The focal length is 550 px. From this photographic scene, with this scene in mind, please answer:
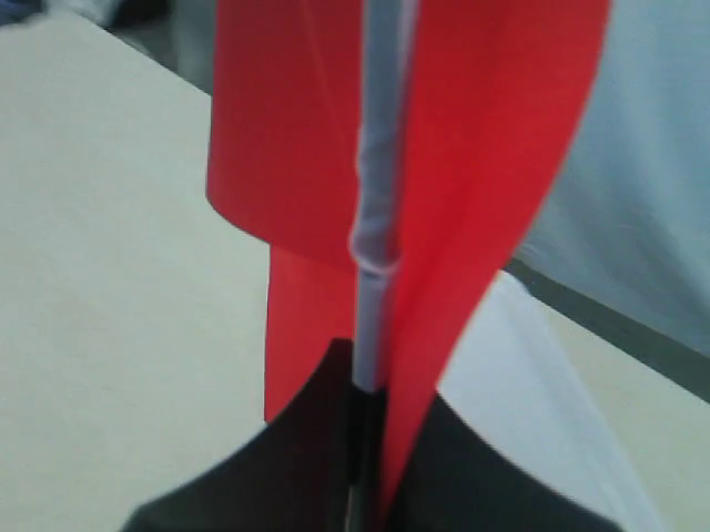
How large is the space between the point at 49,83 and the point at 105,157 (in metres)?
0.158

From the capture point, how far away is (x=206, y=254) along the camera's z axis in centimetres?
44.4

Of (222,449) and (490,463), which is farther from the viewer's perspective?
(222,449)

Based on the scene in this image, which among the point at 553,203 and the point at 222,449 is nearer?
the point at 222,449

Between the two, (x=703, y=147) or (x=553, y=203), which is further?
(x=553, y=203)

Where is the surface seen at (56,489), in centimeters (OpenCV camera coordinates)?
(-16.1, 13.3, 29.9)

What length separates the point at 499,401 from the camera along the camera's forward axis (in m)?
0.386

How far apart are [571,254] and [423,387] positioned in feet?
3.330

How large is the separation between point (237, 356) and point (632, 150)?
2.493 feet

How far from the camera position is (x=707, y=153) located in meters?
0.821

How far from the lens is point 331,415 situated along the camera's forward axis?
86mm

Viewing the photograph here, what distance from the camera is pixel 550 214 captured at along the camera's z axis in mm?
1015

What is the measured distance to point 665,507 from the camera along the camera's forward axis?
13.81 inches

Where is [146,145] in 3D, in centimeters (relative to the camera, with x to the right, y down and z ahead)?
(-20.3, -9.6, 54.0)

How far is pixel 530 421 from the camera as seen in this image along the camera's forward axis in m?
0.378

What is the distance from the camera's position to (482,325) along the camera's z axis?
436 millimetres

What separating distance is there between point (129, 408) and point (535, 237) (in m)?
0.875
